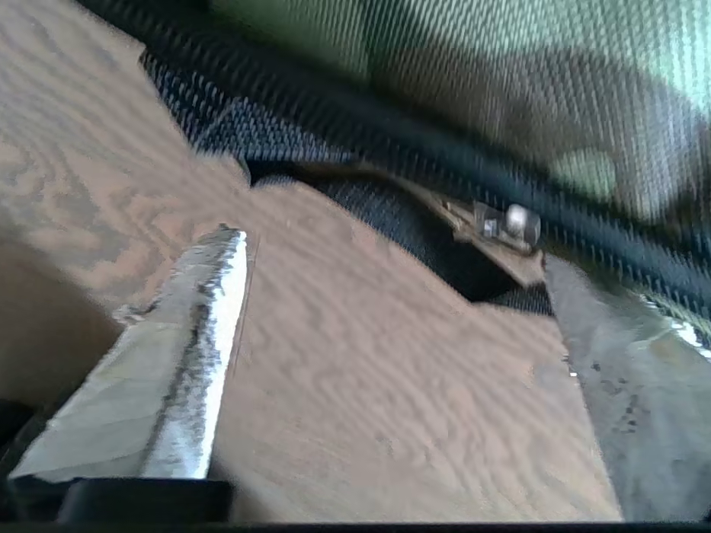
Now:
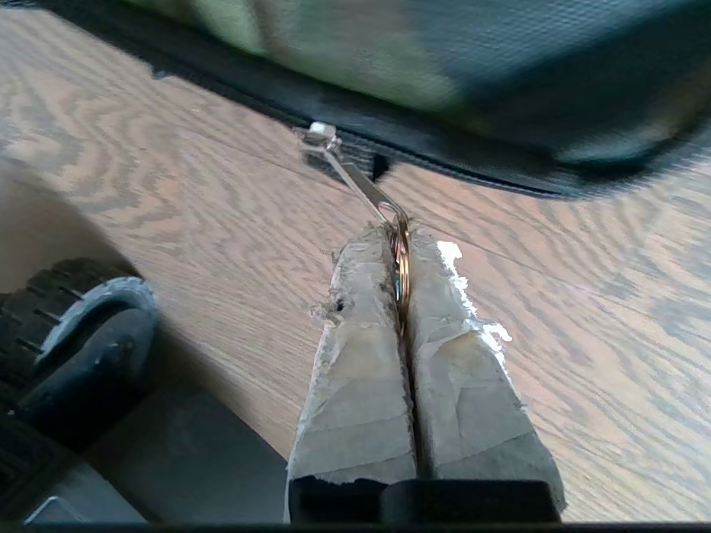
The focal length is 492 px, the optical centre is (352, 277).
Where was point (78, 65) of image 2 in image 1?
[144, 158]
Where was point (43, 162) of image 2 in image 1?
[69, 254]
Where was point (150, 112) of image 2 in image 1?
[227, 218]
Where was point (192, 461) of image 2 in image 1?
out of view
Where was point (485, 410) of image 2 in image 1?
on the gripper
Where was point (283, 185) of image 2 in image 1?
[383, 312]
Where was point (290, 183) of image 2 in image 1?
[394, 311]
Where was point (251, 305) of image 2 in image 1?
[309, 431]
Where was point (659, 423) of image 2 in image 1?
out of view
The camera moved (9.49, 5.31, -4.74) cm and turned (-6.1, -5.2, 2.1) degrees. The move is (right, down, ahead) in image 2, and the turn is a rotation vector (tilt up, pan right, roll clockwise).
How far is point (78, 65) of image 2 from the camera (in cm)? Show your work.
Same point in image 1: (144, 158)
Lens distortion: small
Corrected for the turn = (144, 158) rotated by (6.1, 5.2, -2.1) degrees = (184, 113)
Parallax in x = 184 − 78 = 106 px
Pixels from centre = 184 − 352 = -168 px
Depth = (focal length × move right − pixels from centre × move ahead) ÷ parallax = (492 × 9.49 − (-168) × (-4.74)) ÷ 106 = (4669.08 − 796.32) ÷ 106 = 3872.76 ÷ 106 = 36.5 cm
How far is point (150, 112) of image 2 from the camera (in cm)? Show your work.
Same point in image 1: (227, 218)
Lens distortion: small
Corrected for the turn = (227, 218) rotated by (6.1, 5.2, -2.1) degrees = (269, 169)
Parallax in x = 269 − 150 = 119 px
Pixels from centre = 269 − 352 = -83 px
Depth = (focal length × move right − pixels from centre × move ahead) ÷ parallax = (492 × 9.49 − (-83) × (-4.74)) ÷ 119 = (4669.08 − 393.42) ÷ 119 = 4275.66 ÷ 119 = 35.9 cm
